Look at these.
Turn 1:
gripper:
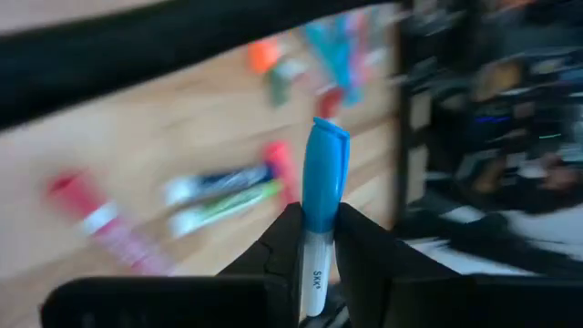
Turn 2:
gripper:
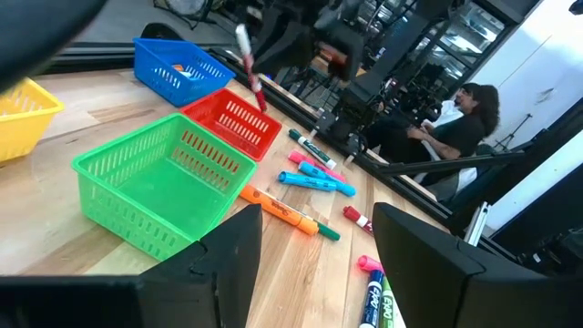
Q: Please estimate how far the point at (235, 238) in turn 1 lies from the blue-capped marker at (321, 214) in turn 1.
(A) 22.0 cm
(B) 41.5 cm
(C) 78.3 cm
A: (A) 22.0 cm
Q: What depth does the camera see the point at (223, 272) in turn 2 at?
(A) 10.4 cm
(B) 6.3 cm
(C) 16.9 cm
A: (B) 6.3 cm
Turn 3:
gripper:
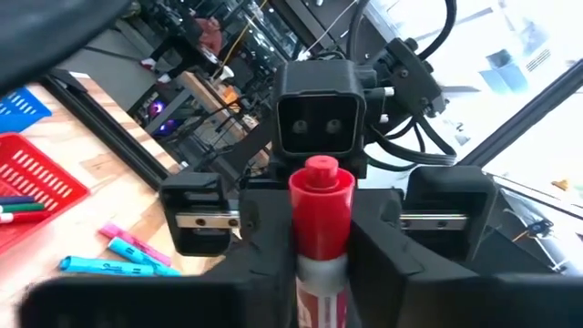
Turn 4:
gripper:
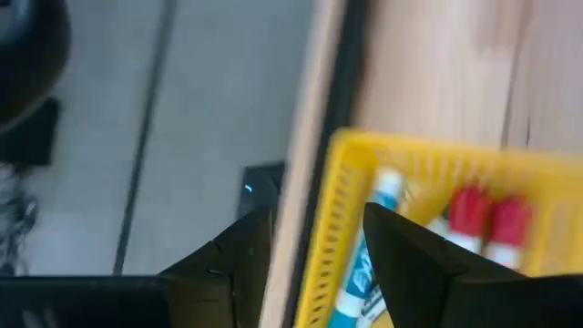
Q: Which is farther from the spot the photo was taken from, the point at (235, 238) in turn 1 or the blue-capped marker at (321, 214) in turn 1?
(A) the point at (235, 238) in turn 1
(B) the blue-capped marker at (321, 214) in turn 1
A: (A) the point at (235, 238) in turn 1
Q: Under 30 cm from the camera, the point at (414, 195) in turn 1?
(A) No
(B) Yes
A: (A) No
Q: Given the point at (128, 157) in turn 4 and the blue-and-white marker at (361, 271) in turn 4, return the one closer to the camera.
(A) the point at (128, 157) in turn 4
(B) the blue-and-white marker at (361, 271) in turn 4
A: (B) the blue-and-white marker at (361, 271) in turn 4
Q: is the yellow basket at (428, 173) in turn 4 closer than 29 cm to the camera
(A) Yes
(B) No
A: (A) Yes
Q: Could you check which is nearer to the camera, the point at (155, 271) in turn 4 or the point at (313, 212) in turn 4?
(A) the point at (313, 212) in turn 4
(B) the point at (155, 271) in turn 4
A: (A) the point at (313, 212) in turn 4
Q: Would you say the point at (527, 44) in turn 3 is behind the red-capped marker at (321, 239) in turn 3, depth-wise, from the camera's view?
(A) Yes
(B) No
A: (A) Yes
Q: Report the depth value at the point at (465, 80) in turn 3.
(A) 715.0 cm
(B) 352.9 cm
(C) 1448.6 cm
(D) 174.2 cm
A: (B) 352.9 cm
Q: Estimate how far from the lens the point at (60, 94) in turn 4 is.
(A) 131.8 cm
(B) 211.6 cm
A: (B) 211.6 cm
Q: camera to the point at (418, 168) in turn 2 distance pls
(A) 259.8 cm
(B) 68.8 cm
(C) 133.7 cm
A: (B) 68.8 cm
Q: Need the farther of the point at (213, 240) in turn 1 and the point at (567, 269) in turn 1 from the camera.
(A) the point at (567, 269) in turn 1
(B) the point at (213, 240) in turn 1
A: (A) the point at (567, 269) in turn 1
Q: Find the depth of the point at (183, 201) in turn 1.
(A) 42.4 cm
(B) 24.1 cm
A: (B) 24.1 cm
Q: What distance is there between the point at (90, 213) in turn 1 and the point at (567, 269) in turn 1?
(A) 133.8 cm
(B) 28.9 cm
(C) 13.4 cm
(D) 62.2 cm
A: (D) 62.2 cm
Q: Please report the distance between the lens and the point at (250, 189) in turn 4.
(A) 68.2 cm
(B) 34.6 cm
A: (A) 68.2 cm
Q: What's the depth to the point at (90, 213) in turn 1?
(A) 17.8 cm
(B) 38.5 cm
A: (A) 17.8 cm
